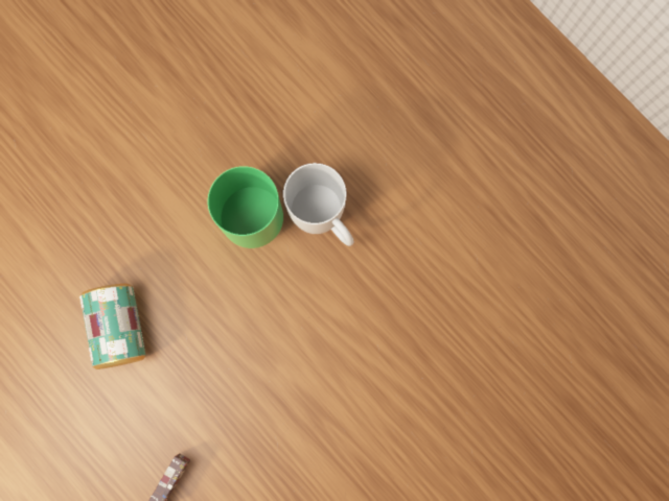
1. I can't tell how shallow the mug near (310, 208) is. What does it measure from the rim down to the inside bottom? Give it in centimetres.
11
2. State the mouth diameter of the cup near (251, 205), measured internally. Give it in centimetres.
9
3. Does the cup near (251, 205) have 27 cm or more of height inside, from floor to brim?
no
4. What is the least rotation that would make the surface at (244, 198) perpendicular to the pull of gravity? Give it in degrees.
0
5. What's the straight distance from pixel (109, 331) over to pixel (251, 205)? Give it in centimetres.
28
